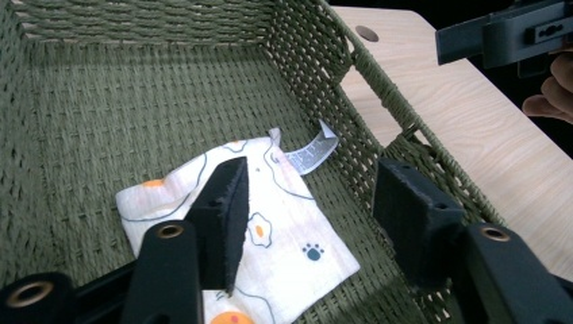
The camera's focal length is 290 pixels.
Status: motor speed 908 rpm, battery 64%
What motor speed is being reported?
The reported motor speed is 908 rpm.
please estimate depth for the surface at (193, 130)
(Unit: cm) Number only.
29.1
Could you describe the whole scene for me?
A dark gripper is reaching over a green woven basket that has a white patterned cloth with a label lying in it. The basket stands on a light wood-look surface. At the upper right, part of a hand is visible beside another dark device.
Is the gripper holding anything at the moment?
No, the dark jaws are open with nothing held between them.
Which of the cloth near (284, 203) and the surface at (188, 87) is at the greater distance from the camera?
surface at (188, 87)
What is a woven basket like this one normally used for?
It is normally used for storing or carrying household things such as laundry.
